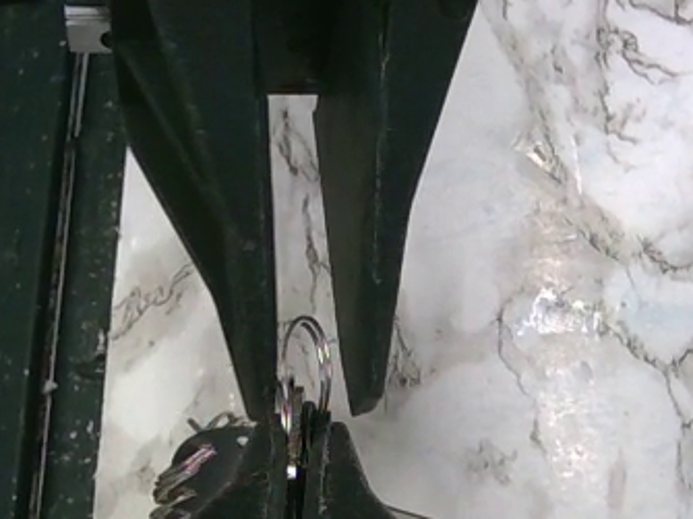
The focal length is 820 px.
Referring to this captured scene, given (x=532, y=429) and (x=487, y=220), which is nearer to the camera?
(x=532, y=429)

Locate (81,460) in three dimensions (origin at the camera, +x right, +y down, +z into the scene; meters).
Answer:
(-0.099, 0.075, 0.296)

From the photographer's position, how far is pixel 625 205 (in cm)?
29.8

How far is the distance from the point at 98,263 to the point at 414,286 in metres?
0.13

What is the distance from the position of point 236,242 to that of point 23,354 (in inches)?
8.05

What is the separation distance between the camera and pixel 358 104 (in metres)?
0.16

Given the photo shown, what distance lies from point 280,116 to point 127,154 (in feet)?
0.21

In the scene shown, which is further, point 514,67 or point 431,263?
point 514,67

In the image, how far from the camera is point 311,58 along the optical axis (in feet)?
0.61

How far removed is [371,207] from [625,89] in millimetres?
201

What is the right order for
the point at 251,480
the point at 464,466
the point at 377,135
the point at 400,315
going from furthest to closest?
the point at 400,315 → the point at 464,466 → the point at 377,135 → the point at 251,480

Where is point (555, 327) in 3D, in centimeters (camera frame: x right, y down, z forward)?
(7.3, 2.4, 28.4)

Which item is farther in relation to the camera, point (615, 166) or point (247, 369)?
point (615, 166)

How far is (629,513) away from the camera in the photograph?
25.7cm

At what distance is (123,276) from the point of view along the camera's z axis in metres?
0.32

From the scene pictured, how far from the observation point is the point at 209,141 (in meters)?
0.14

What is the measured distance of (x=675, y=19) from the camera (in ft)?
1.06

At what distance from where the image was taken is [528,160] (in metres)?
0.31

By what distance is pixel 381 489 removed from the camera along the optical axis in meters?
0.27

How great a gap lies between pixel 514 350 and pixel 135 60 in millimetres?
171

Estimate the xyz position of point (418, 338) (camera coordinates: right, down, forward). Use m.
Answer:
(0.026, 0.028, 0.290)

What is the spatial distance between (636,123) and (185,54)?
0.734ft

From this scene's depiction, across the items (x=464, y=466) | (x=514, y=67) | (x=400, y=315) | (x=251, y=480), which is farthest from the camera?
(x=514, y=67)
